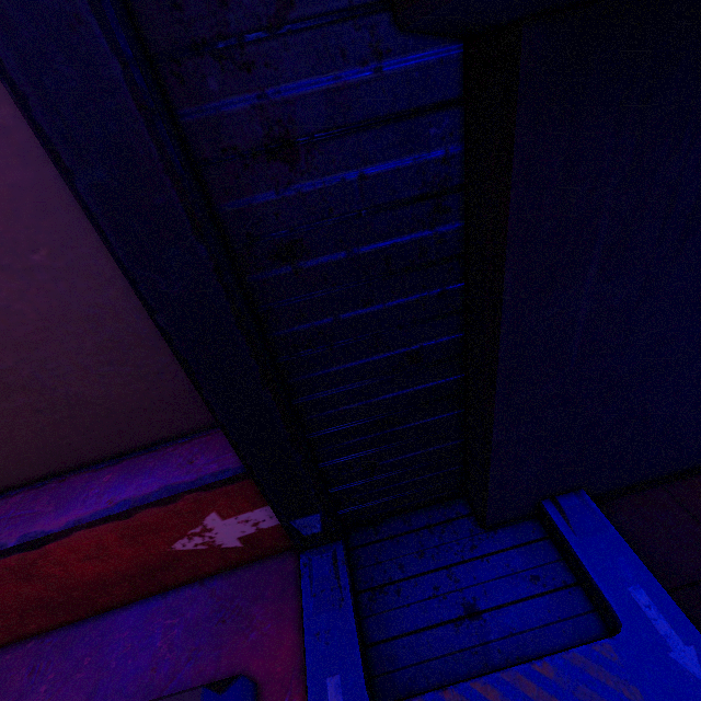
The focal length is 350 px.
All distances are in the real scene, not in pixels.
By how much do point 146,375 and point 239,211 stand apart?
1668mm

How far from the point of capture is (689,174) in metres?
1.53

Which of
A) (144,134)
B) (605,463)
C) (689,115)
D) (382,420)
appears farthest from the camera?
(605,463)

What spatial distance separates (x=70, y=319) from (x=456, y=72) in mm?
2602

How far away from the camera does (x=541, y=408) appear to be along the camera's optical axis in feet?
7.45

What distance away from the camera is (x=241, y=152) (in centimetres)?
149

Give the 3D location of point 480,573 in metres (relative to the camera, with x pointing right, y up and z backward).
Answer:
(1.06, -1.82, -2.87)

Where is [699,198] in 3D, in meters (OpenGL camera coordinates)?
(1.60, 0.69, -1.60)

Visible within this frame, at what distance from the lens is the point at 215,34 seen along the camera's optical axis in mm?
1273

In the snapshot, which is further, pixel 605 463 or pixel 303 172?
pixel 605 463

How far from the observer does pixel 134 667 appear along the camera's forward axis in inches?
113

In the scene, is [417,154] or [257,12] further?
[417,154]

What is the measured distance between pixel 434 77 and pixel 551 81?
0.47 metres

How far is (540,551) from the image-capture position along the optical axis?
114 inches

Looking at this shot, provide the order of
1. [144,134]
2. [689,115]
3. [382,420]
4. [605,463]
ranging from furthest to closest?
1. [605,463]
2. [382,420]
3. [689,115]
4. [144,134]

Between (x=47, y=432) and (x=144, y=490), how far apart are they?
0.89 metres

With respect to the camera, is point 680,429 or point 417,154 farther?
point 680,429

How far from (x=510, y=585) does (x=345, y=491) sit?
4.85 ft

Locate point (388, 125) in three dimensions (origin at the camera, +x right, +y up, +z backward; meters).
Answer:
(0.17, 0.98, -1.53)

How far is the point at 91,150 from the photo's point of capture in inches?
48.3

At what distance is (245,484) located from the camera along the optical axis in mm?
2715

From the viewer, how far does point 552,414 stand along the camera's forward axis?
7.64ft

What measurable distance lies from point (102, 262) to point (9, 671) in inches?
146
